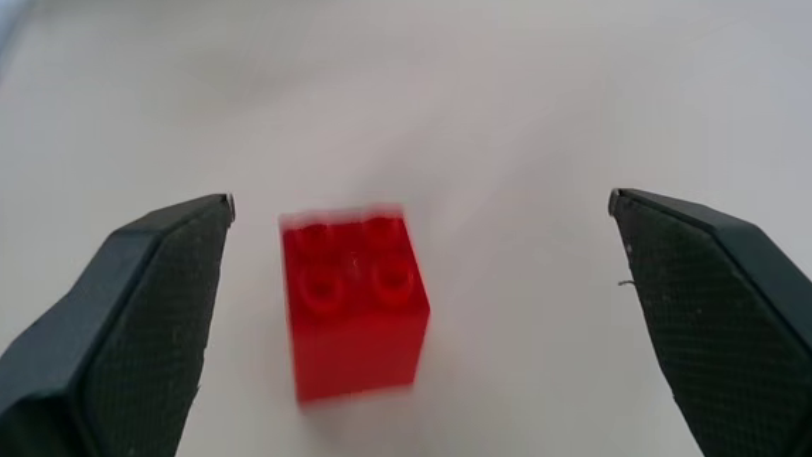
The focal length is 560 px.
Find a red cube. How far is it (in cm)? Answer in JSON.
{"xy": [358, 304], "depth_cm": 12.7}
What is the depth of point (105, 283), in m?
0.07
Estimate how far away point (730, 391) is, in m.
0.07
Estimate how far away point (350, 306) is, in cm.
12.7
